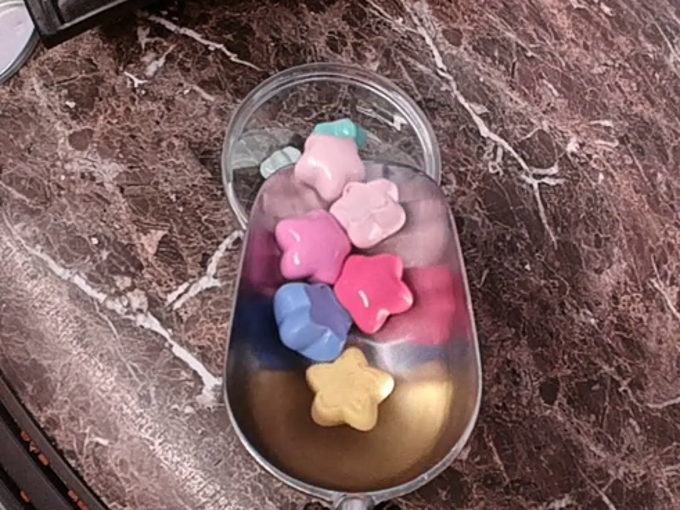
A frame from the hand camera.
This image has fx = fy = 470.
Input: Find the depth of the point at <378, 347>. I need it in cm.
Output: 11.5 cm.
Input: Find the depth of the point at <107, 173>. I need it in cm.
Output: 25.8 cm.
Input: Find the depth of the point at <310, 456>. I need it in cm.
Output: 9.2 cm.
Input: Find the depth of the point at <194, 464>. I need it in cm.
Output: 23.4 cm.
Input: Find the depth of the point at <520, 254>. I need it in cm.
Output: 28.1 cm.
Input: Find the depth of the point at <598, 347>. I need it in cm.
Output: 27.7 cm.
